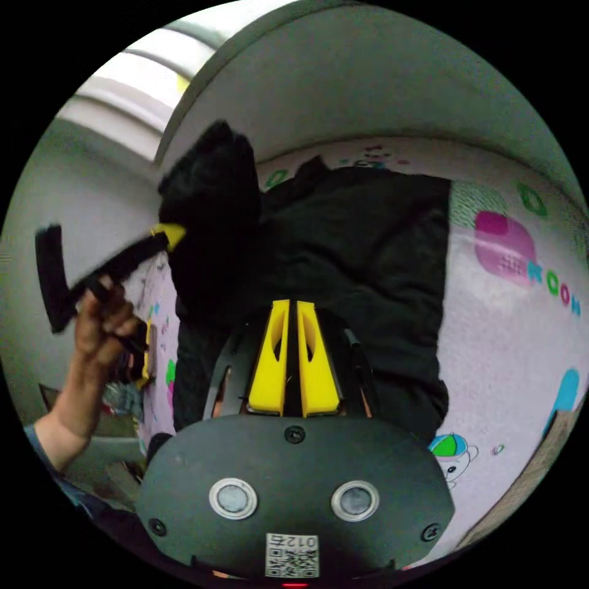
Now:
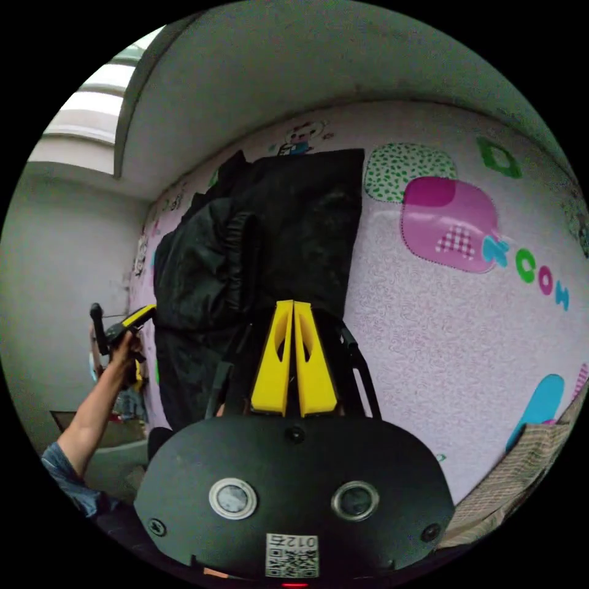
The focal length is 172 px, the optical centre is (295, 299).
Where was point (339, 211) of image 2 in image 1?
[441, 226]
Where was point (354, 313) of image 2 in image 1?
[444, 316]
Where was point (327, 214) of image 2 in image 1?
[434, 226]
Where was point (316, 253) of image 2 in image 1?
[429, 256]
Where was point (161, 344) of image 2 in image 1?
[186, 342]
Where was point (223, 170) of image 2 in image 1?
[303, 170]
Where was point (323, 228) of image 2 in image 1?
[432, 236]
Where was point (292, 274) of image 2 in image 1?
[408, 271]
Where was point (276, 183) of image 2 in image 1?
[388, 190]
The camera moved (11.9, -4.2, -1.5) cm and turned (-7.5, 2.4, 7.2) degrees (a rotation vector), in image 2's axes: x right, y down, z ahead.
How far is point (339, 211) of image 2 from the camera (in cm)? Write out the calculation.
Same point in image 1: (441, 226)
Lens distortion: too large to triangulate
Estimated depth ≈ 17.0 cm
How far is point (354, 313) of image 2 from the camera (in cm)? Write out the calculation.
Same point in image 1: (444, 316)
Lens distortion: too large to triangulate
Estimated depth ≈ 20.2 cm
